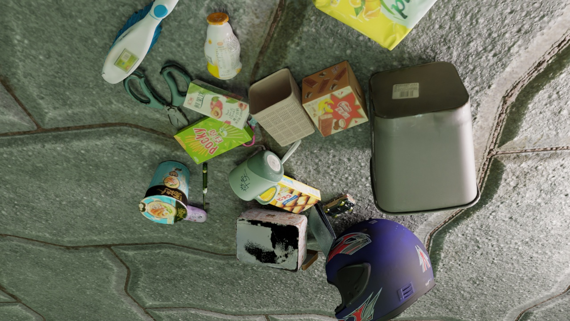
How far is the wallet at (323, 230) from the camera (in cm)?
106.8
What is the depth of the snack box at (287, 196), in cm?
101.4
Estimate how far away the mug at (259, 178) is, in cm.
93.1
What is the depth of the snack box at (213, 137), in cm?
87.1
